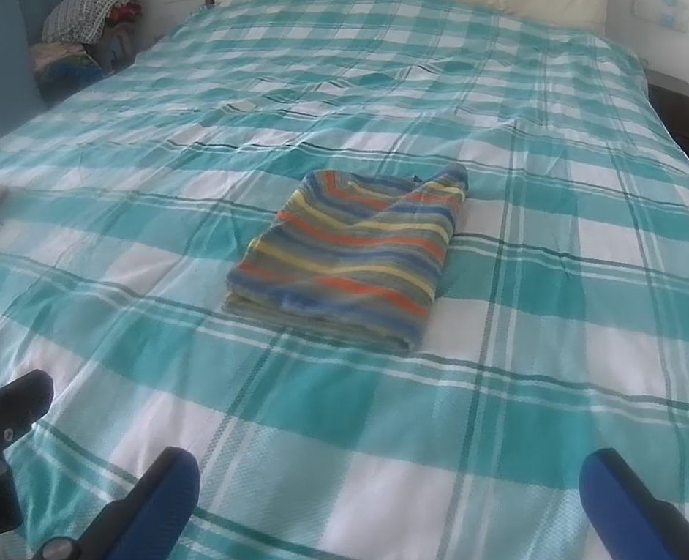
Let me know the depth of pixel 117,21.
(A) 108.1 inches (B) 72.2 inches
(B)
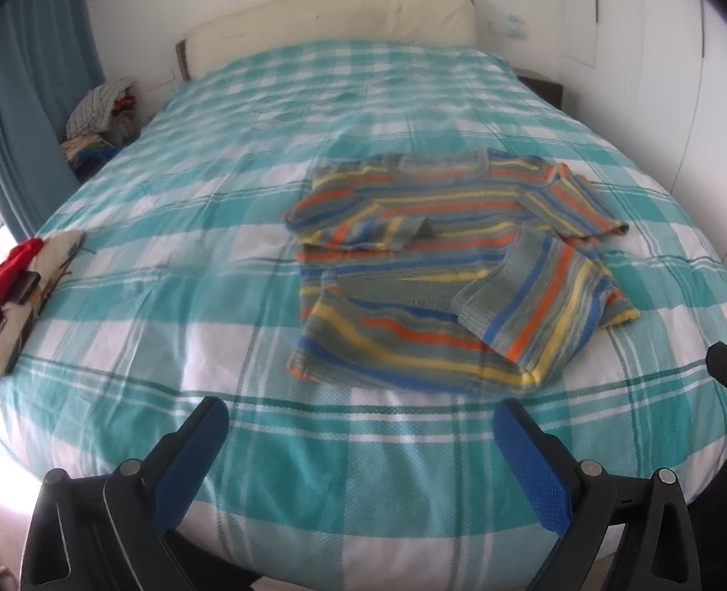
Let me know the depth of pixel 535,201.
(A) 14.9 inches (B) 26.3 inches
(A)
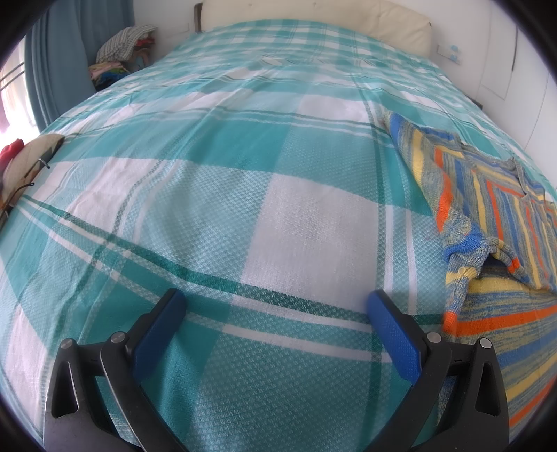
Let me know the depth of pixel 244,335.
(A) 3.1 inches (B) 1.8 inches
(A)
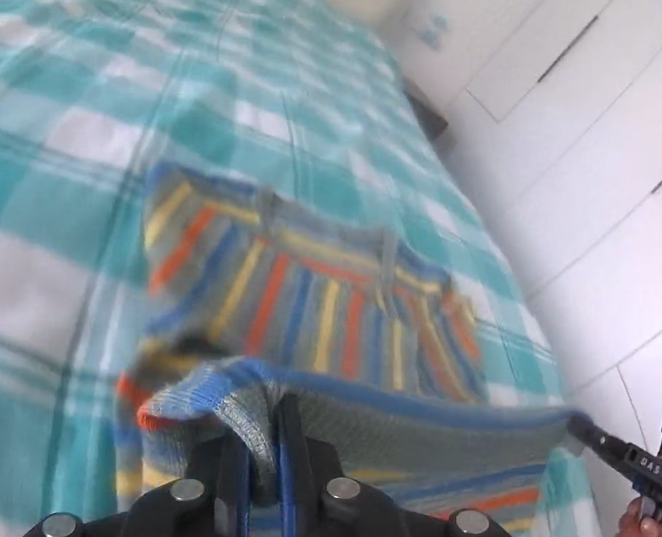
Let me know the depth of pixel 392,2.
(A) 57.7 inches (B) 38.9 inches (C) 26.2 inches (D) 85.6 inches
(A)
